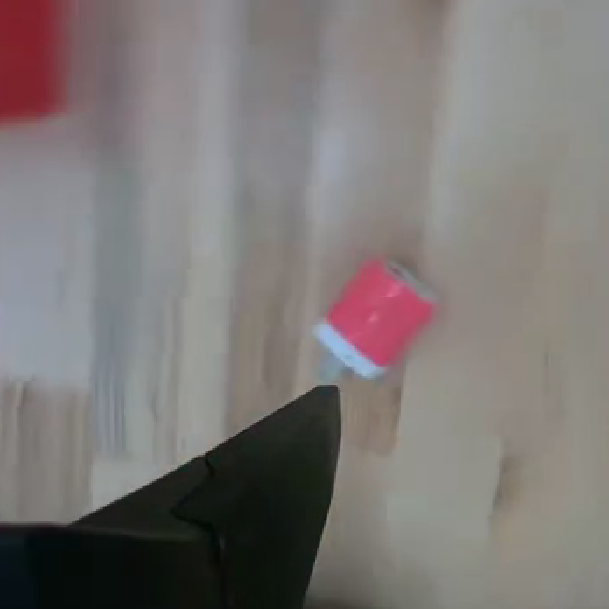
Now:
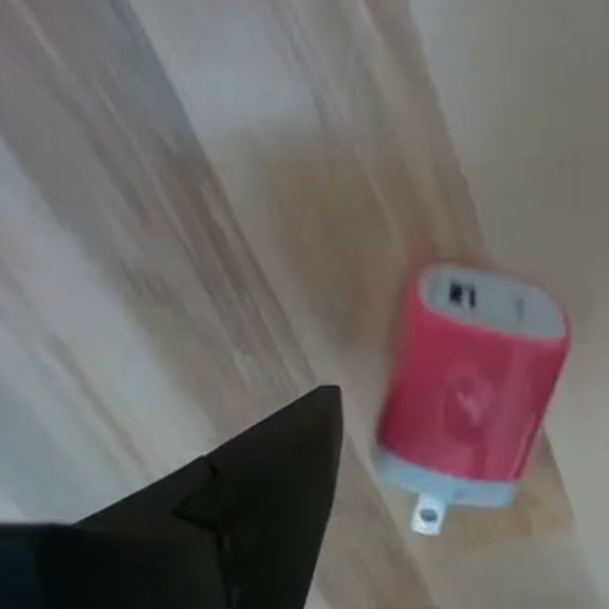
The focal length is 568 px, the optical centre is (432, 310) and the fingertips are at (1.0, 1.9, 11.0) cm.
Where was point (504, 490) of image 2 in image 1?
[372, 370]
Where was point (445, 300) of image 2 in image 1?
[387, 268]
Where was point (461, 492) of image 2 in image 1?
[350, 357]
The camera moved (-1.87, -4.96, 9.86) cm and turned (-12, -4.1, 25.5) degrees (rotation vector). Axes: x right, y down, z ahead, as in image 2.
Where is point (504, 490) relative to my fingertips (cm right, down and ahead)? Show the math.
Match in image 1: (372, 370)
Lens distortion: small
Corrected for the turn = (372, 370) rotated by (12, 4.1, -25.5) degrees = (417, 265)
Disparity in y = 265 - 490 = -225 px
Pixels from centre = 265 - 310 = -45 px
Depth = (focal length * move down - pixels from centre * move ahead) / disparity = (568 * (-4.96) - (-45) * 9.86) / (-225) = (-2817.28 - (-443.7)) / (-225) = -2373.58 / (-225) = 10.5 cm
Right of the camera = (x - centre x) * depth / focal length = (504 - 432) * 10.5 / 568 = 1.3 cm
Down from the camera = (y - centre y) * depth / focal length = (490 - 310) * 10.5 / 568 = 3.3 cm
Offset = (right, down, depth) - fingertips = (1.3, 3.3, 10.5) - (1.0, 1.9, 11.0) = (0.3, 1.4, -0.5) cm
Would the fingertips close on that exact spot? maybe
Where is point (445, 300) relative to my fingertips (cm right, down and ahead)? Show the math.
Match in image 1: (387, 268)
Lens distortion: small
Corrected for the turn = (387, 268) rotated by (12, 4.1, -25.5) degrees = (385, 165)
Disparity in y = 165 - 300 = -135 px
Pixels from centre = 165 - 310 = -145 px
Depth = (focal length * move down - pixels from centre * move ahead) / disparity = (568 * (-4.96) - (-145) * 9.86) / (-135) = (-2817.28 - (-1429.7)) / (-135) = -1387.58 / (-135) = 10.3 cm
Right of the camera = (x - centre x) * depth / focal length = (445 - 432) * 10.3 / 568 = 0.2 cm
Down from the camera = (y - centre y) * depth / focal length = (300 - 310) * 10.3 / 568 = -0.2 cm
Offset = (right, down, depth) - fingertips = (0.2, -0.2, 10.3) - (1.0, 1.9, 11.0) = (-0.8, -2.1, -0.7) cm
Would the fingertips close on that exact spot? no
